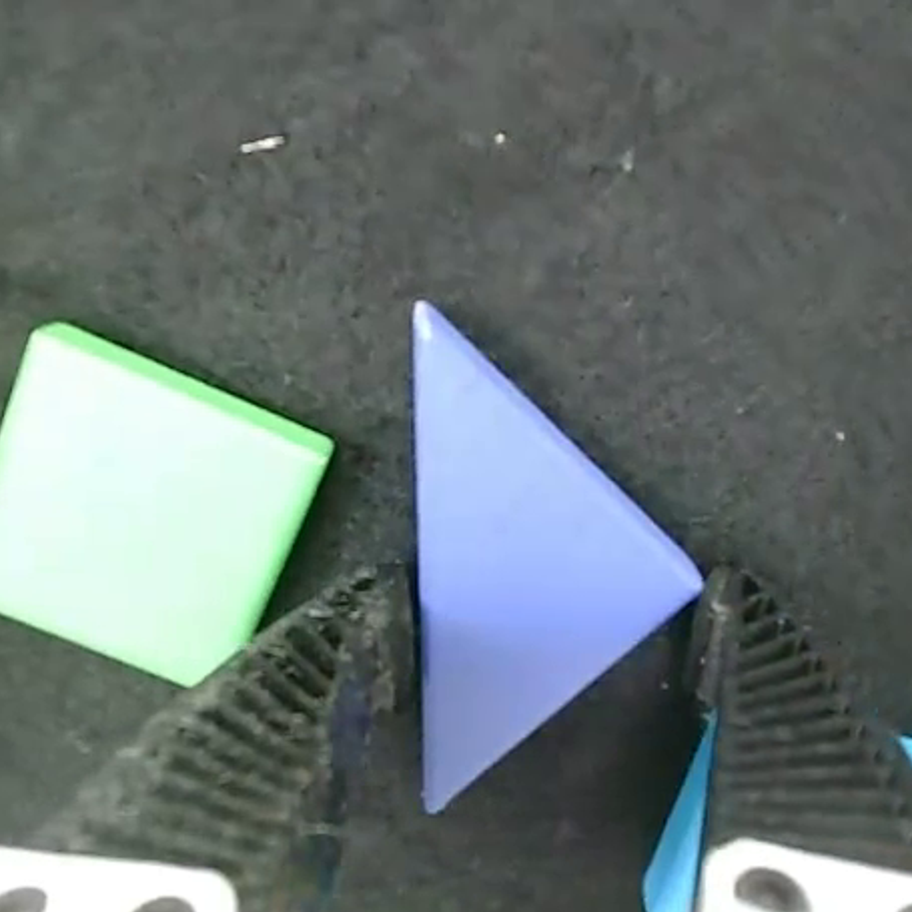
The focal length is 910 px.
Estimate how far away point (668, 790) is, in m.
0.13
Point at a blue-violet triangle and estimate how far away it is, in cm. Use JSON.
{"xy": [518, 564], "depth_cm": 11.1}
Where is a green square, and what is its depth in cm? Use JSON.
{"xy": [139, 504], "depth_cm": 10.6}
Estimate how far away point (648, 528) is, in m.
0.11
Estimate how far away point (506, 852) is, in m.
0.13
